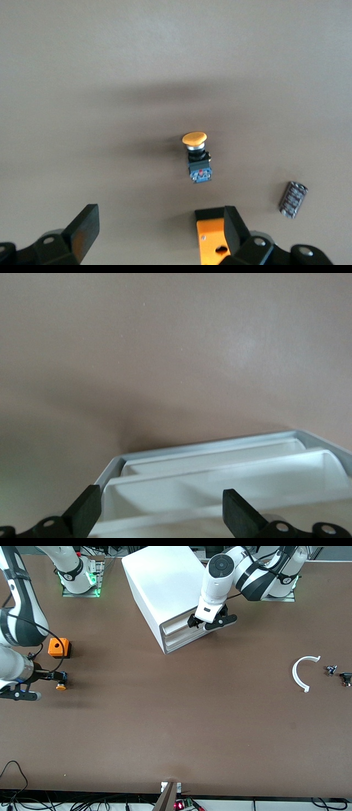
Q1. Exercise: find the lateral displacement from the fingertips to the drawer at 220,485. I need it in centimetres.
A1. 5.8 to the right

